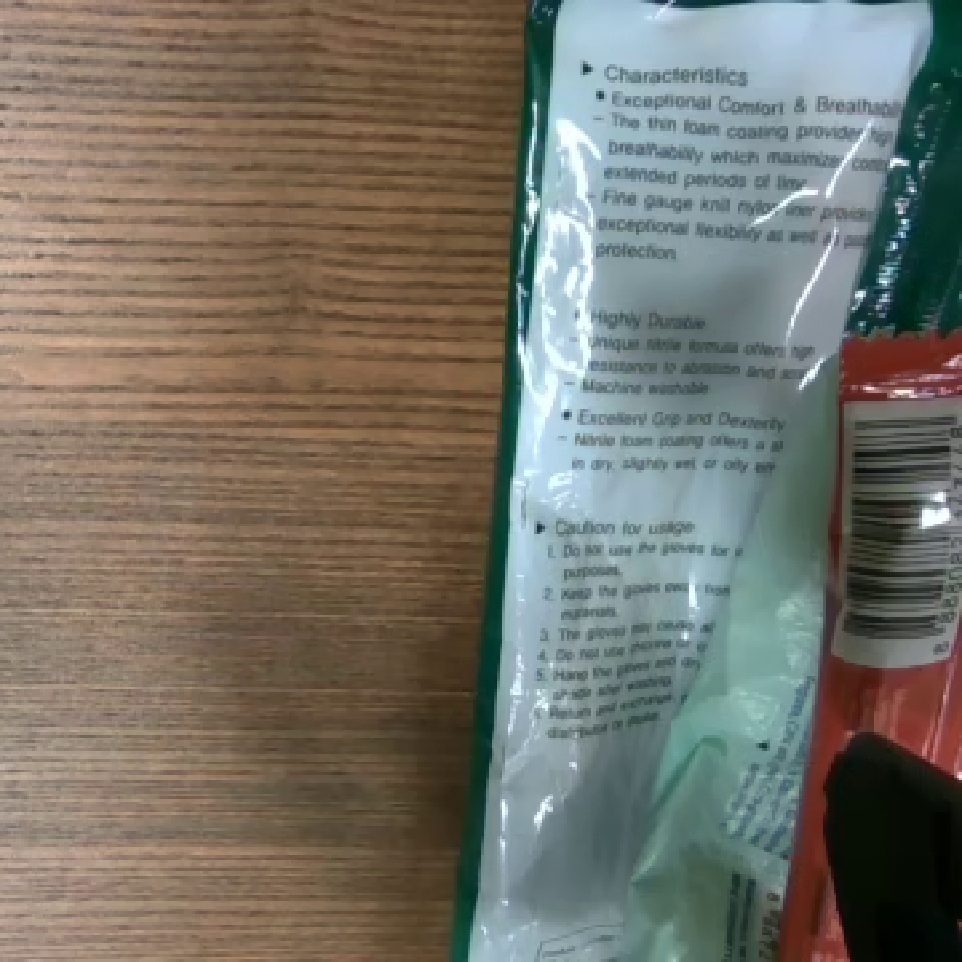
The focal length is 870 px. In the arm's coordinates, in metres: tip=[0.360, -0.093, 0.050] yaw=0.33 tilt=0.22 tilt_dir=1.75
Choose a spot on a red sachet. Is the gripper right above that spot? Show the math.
Red sachet: at (947, 399)
Going straight down, the gripper lands at: (359, 598)
Error right in the picture ≈ 0.065 m
Error up in the picture ≈ 0.042 m
Picture right, in the arm's axes = (cos(yaw), sin(yaw)) = (cos(0.33), sin(0.33)) = (0.946, 0.324)
Picture up, in the arm's axes = (-sin(yaw), cos(yaw)) = (-0.324, 0.946)
Move = error right · picture right + error up · picture up = 0.065 · (0.946, 0.324) + 0.042 · (-0.324, 0.946) = (0.048, 0.061) m
Goal = tip + move = (0.360, -0.093) + (0.048, 0.061) = (0.408, -0.032) m
Distance to move = √(0.048² + 0.061²) = 0.078 m
Lined up (within 0.02 m)? 0.078 ≥ 0.02, so no
